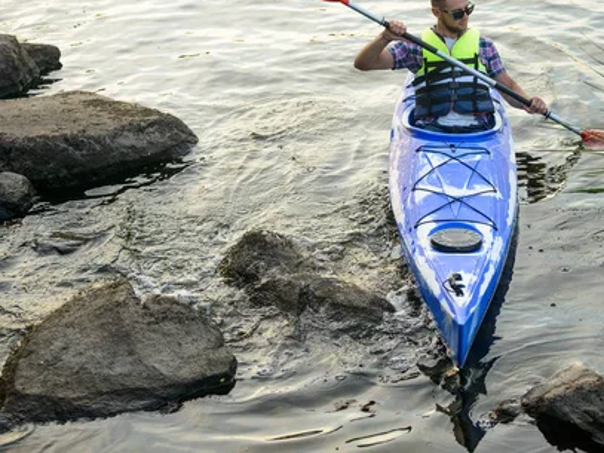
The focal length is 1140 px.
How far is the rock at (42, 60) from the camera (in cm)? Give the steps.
Opposite edges: (21, 43), (60, 68)
Real size ≈ 38.4 cm
Apparent size = √((60 − 21)² + (68 − 43)²) = 46 px
Distance = focal length × real size / apparent size = 1140 × 38.4 / 46 = 951.7 cm
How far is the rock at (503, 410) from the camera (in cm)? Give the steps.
Opposite edges: (489, 417), (521, 405)
Real size ≈ 14.0 cm
Apparent size = √((521 − 489)² + (417 − 405)²) = 34 px
Distance = focal length × real size / apparent size = 1140 × 14.0 / 34 = 469.4 cm
